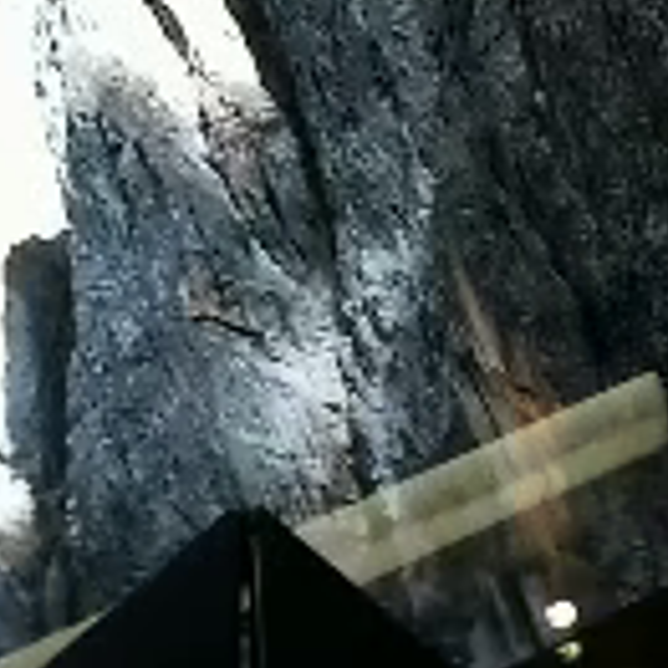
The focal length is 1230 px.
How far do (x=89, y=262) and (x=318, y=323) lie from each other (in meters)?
0.089

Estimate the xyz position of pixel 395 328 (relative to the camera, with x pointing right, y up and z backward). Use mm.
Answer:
(23, 2, -469)

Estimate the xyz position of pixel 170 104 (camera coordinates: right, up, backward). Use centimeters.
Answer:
(-5.7, 8.1, -42.9)

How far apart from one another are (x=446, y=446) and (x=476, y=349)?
0.130ft

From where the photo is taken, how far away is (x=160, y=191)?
430 millimetres

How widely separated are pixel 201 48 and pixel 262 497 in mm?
164

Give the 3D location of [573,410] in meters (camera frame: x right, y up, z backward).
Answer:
(0.097, -0.031, -0.507)

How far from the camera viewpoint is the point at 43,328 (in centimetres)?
41.8

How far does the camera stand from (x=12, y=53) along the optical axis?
0.405 m

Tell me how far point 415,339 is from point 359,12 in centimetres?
12.4

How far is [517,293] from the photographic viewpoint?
0.490 m

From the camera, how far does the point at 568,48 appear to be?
1.610 ft

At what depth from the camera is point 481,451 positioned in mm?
491

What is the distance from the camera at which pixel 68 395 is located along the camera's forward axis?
42.2 cm

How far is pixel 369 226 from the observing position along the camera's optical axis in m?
0.461

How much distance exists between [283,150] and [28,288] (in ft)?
0.345

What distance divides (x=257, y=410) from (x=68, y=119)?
124 millimetres

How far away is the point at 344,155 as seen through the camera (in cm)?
45.5
